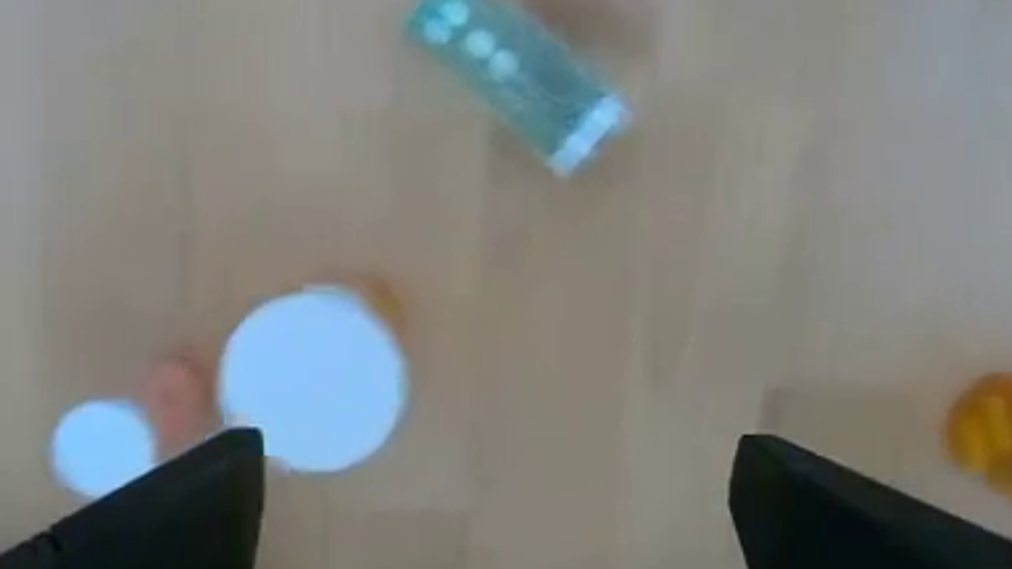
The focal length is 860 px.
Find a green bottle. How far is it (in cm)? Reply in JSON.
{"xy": [515, 69], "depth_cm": 24.0}
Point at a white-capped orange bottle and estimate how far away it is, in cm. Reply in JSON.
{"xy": [317, 380], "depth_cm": 20.8}
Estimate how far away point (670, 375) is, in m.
0.27
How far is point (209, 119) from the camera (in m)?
0.26
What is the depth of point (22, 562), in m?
0.07
